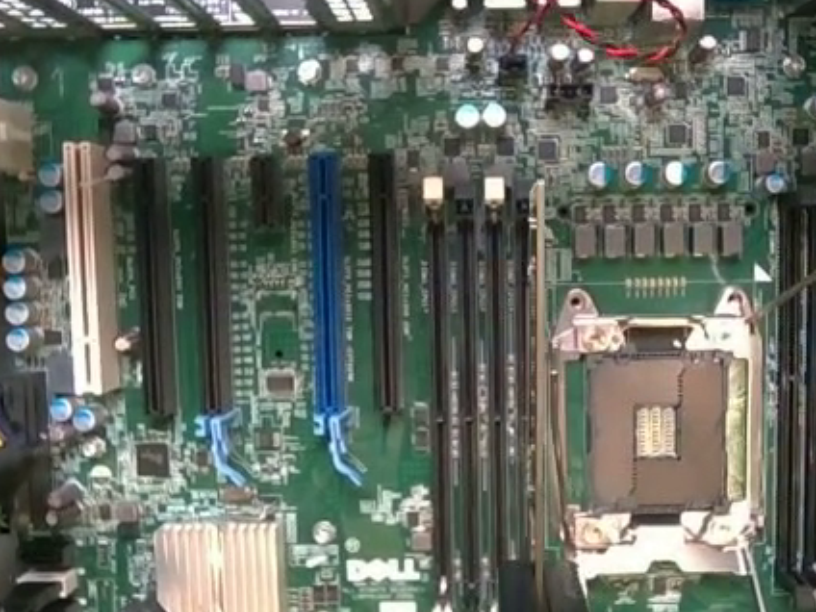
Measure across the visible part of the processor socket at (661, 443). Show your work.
Physical span ≈ 8.8 cm
Opposite edges: (656, 317), (666, 563)
Apparent span = √((666 - 656)² + (563 - 317)²) = 246 px
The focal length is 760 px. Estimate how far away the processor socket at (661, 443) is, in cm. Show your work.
Depth = focal length × physical span / apparent span = 760 × 8.8 / 246 = 27.2 cm
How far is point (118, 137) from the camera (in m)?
0.269
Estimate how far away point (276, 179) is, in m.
0.266
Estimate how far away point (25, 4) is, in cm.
23.4
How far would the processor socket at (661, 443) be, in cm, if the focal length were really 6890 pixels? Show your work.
Depth = focal length × physical span / apparent span = 6890 × 8.8 / 246 = 246.5 cm
